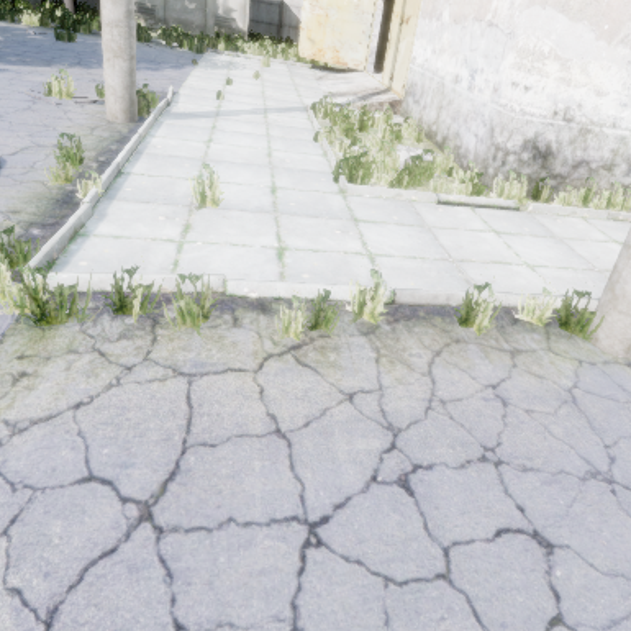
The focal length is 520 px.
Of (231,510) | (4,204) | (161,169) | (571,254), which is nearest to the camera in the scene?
(231,510)

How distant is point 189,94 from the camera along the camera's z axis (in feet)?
40.0

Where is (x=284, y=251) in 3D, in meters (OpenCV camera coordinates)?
(-0.31, -0.71, 5.65)

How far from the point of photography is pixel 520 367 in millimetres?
4291

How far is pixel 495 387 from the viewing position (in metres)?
4.03

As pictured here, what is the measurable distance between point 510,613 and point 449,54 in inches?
423

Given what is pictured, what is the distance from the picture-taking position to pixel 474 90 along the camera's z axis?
9.27m

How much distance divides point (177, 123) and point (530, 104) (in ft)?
20.4

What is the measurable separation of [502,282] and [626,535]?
302 cm

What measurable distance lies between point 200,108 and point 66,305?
8.19 metres

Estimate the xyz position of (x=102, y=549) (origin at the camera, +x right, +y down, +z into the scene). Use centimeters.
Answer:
(-97, 108, 268)

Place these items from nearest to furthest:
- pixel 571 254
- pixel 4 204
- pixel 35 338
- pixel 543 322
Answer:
pixel 35 338, pixel 543 322, pixel 4 204, pixel 571 254

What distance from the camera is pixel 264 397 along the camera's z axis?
145 inches

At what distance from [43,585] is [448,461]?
219 cm

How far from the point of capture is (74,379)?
12.0ft

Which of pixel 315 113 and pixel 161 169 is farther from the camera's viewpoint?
pixel 315 113

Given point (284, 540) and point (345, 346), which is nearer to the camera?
point (284, 540)

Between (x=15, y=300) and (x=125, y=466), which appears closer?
(x=125, y=466)

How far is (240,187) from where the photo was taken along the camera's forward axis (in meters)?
7.18

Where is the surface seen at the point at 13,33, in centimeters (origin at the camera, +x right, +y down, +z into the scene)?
(-905, -863, 1627)

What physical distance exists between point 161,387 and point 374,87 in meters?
14.4

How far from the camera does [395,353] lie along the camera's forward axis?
4.28m

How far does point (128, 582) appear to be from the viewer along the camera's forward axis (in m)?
2.57
